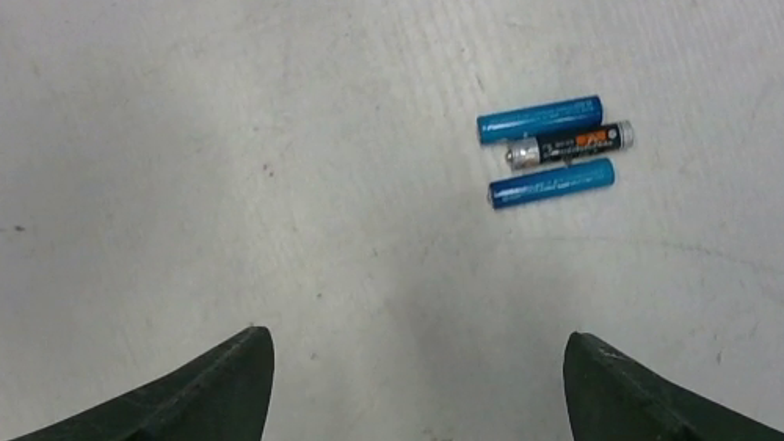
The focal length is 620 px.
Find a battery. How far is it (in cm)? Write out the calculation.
Location: (573, 145)
Edge pixels: (505, 157), (632, 134)
Apparent span = sqrt((632 - 505)^2 + (157 - 134)^2) = 129 px
Real span ≈ 4.4 cm
Depth = focal length * real span / apparent span = 620 * 4.4 / 129 = 21.1 cm
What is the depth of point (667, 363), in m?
0.23
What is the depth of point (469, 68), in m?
0.22
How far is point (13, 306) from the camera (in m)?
0.24
